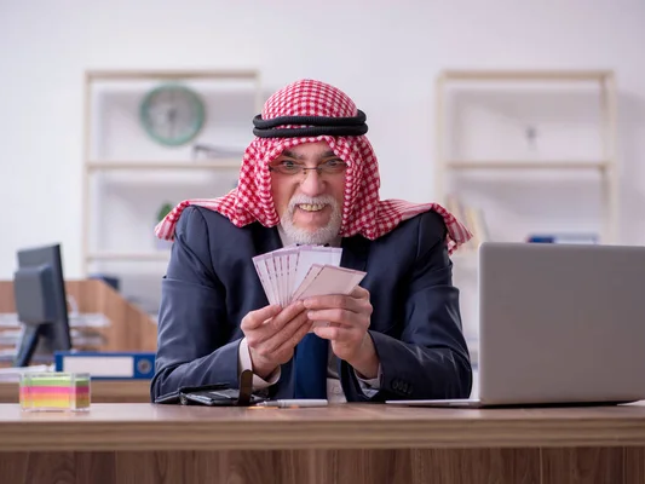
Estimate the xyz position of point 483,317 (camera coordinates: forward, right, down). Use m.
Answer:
(1.59, 0.24, 0.11)

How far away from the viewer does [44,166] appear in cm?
551

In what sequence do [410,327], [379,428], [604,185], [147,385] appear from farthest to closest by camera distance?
[604,185] → [147,385] → [410,327] → [379,428]

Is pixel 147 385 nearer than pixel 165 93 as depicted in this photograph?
Yes

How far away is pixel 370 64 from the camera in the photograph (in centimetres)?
547

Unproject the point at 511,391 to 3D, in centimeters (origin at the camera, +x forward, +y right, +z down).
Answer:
(160, 29, 23)

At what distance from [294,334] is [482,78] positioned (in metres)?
3.72

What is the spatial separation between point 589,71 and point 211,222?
3.43 m

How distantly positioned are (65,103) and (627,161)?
2941 mm

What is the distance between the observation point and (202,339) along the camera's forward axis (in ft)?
7.24

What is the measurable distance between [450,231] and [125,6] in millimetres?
3574

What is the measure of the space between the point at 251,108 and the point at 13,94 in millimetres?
1245

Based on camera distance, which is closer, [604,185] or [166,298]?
[166,298]

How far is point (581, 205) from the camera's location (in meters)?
5.46

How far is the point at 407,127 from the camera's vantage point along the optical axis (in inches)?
215

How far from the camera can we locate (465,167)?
17.6ft

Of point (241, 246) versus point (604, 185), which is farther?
point (604, 185)

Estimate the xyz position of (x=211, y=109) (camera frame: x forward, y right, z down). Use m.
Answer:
(5.47, -0.58, -0.68)

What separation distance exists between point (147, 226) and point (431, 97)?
5.30 ft

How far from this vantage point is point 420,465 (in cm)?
139

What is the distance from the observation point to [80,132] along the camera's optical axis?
552 cm

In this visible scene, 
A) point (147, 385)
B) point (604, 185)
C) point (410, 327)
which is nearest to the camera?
point (410, 327)

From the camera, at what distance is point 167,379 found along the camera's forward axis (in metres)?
2.12
